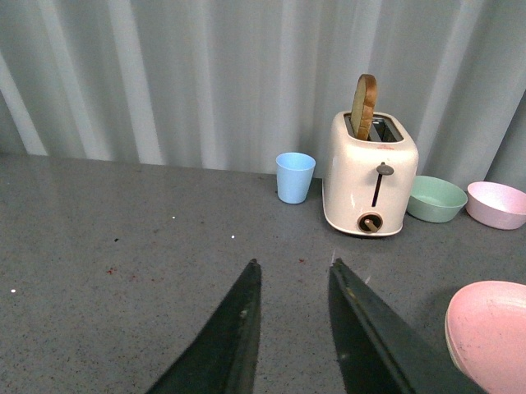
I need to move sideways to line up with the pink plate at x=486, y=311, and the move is 28.2 cm to the right.
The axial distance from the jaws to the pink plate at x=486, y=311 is 21.5 cm.
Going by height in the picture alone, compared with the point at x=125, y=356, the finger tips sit higher.
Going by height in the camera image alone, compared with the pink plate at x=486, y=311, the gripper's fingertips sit higher.
